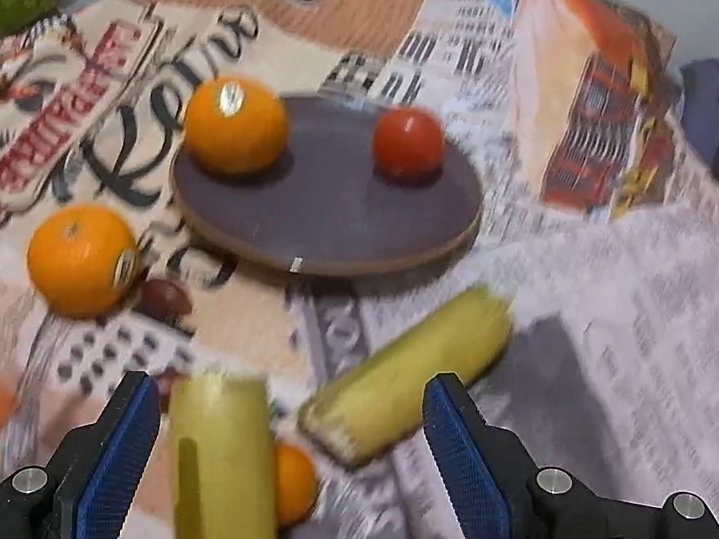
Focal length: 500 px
Is the smooth red tomato @ (x=407, y=148) farther from the camera than the small orange @ (x=82, y=256), or is it the other way around?
=> The smooth red tomato.
i wonder if the smooth red tomato @ (x=407, y=148) is wider than 11 cm
(yes/no)
=> No.
